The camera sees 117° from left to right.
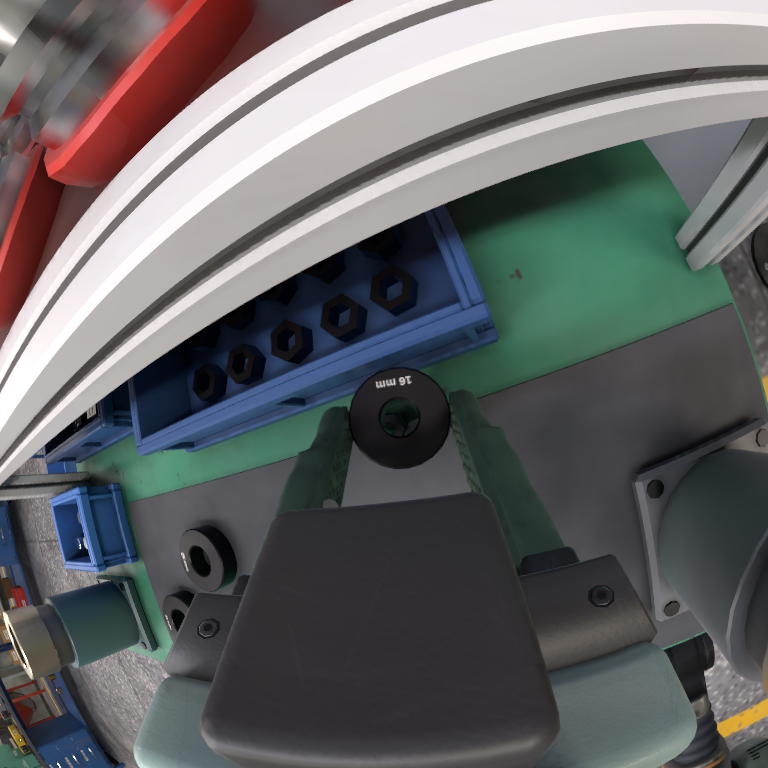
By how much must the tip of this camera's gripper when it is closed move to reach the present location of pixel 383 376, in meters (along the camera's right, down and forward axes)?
(-0.007, -0.017, -0.006)

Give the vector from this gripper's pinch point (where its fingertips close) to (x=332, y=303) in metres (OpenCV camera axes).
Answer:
(-0.038, -0.062, 0.049)

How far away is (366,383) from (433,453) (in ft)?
0.135

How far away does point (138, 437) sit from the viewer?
8.58 inches

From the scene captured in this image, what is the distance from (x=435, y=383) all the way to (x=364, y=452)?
42 millimetres

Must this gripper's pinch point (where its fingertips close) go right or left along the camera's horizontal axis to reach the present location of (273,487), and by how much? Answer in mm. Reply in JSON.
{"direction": "left", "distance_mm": 82}

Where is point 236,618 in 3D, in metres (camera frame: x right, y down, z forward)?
(-0.016, 0.025, 0.033)

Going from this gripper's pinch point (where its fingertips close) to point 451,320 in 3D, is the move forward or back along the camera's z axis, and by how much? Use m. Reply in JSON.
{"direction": "back", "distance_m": 0.019}

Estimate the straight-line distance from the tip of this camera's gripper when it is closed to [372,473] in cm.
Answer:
6.3

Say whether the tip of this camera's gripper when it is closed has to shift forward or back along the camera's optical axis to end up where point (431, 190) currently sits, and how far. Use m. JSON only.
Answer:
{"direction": "back", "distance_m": 0.113}

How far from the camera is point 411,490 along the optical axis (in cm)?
20.7

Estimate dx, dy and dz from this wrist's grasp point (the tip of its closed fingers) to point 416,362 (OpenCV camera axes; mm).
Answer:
(10, -26, 33)

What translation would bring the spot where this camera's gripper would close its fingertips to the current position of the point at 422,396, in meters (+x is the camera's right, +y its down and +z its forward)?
(0.009, -0.009, -0.009)

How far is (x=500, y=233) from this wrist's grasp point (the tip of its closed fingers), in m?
0.124

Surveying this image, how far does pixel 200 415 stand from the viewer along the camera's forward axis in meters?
0.195

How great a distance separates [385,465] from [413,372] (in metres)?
0.041

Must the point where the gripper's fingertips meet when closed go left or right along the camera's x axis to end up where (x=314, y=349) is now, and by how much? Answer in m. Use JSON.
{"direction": "left", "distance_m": 0.051}

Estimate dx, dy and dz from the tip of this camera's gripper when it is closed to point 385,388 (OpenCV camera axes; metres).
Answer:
(-0.007, -0.012, -0.007)

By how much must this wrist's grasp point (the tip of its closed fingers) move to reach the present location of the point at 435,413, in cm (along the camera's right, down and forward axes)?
(1.5, -0.2, -1.1)

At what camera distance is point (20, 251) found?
0.244 feet
